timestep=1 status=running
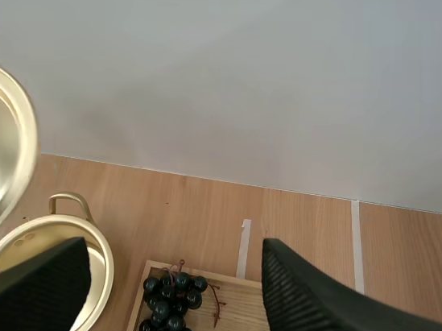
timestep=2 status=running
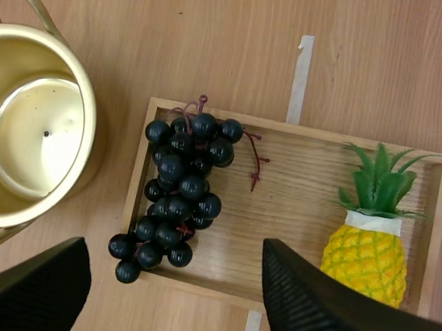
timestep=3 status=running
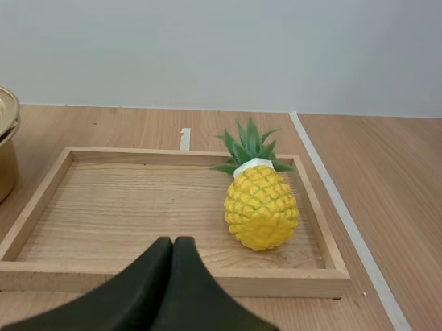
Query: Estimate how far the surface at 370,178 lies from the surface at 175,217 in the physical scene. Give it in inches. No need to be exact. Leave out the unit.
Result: 9
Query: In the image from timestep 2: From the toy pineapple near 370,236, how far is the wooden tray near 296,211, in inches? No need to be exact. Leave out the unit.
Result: 3
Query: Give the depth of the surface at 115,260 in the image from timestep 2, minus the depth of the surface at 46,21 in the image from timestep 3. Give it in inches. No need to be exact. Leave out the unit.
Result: -4
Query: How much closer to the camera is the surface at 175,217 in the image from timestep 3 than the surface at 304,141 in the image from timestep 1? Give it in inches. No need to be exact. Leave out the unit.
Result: 4
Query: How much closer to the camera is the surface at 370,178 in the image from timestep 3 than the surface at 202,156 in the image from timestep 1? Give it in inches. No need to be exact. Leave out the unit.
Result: 4
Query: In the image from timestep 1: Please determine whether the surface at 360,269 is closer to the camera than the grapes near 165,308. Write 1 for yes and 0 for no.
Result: 0
